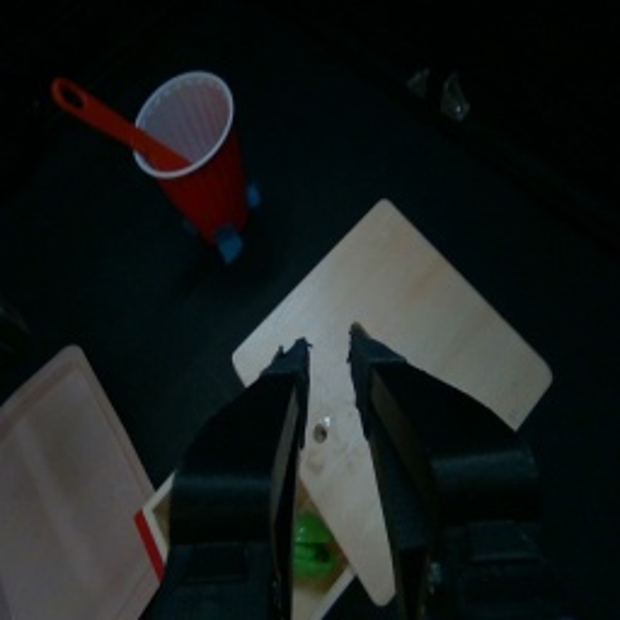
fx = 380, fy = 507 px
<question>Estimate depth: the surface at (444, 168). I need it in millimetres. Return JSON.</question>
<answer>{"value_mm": 497}</answer>
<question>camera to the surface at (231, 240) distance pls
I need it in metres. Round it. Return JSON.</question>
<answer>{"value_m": 0.47}</answer>
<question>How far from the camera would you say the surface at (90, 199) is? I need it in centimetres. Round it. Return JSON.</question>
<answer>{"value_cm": 57}</answer>
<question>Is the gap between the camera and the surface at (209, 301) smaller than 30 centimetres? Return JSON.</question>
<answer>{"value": false}</answer>
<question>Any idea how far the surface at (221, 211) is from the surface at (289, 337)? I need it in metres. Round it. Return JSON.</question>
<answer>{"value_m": 0.21}</answer>
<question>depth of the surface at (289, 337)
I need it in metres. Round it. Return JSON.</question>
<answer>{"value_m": 0.28}</answer>
